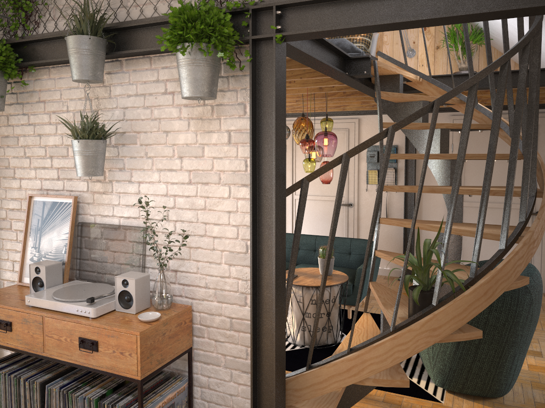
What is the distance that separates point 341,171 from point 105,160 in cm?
143

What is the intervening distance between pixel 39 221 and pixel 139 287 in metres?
1.00

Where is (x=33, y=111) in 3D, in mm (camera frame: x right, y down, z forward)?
(-1549, -472, 3054)

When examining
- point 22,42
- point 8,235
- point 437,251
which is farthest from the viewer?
point 8,235

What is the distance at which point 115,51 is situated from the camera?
2690 mm

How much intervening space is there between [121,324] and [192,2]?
1687 millimetres

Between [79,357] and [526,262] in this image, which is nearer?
[79,357]

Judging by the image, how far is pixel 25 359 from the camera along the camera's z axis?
2.82 metres

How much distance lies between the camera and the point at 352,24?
2060 millimetres

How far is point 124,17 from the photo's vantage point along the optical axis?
268 cm

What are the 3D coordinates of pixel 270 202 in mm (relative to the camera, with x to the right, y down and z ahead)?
(-12, 90, 2342)

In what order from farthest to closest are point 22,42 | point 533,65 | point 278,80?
point 22,42 > point 533,65 > point 278,80

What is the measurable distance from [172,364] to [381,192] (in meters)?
1.54

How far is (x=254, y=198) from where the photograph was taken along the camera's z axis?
235 centimetres

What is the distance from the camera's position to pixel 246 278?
8.11 feet

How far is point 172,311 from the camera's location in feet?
8.18

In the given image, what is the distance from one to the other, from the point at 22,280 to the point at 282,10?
2311 mm

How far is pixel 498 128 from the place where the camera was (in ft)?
8.04

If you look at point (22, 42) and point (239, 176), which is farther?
point (22, 42)

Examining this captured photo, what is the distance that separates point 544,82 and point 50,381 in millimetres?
4210

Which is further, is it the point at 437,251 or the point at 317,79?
the point at 317,79

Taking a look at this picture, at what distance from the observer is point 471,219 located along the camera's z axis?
638 cm

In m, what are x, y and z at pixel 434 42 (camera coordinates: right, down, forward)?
(2.20, -1.92, 6.40)
